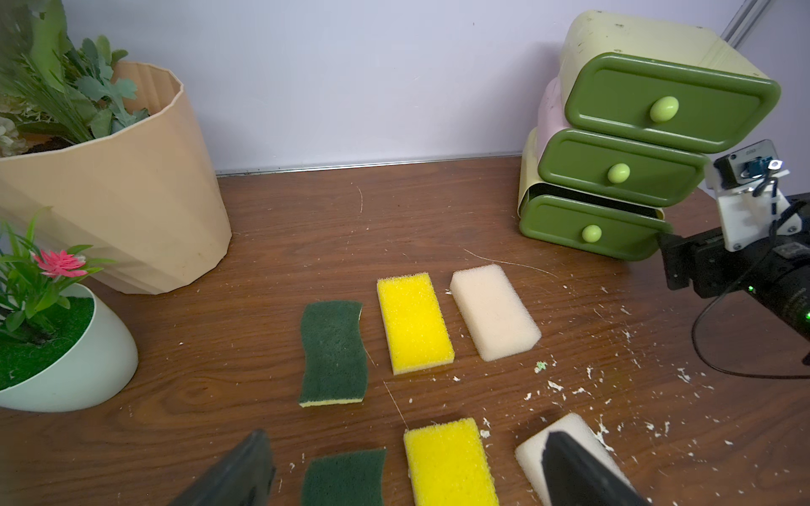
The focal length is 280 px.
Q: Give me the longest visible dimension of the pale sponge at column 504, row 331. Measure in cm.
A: Roughly 11.2 centimetres.
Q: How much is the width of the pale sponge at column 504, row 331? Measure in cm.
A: Roughly 7.6 centimetres.
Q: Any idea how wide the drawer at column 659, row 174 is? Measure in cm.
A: Roughly 7.5 centimetres.
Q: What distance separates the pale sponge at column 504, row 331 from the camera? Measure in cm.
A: Roughly 33.3 centimetres.
